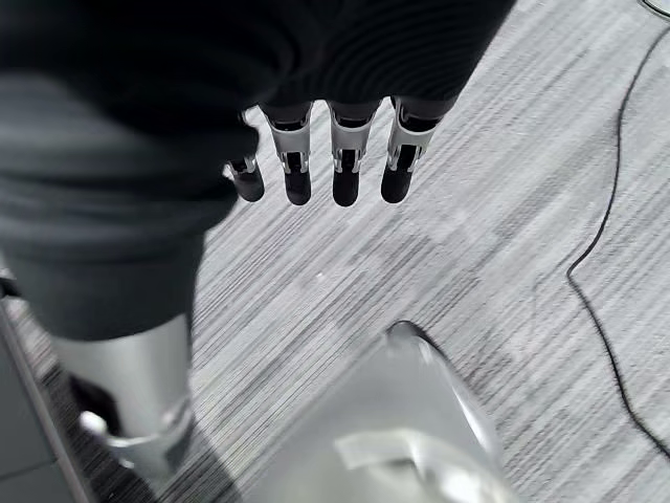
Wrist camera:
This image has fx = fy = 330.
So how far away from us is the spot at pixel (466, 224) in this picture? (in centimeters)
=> Roughly 57.6 cm.
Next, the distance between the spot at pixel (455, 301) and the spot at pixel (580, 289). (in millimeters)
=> Roughly 196 mm.
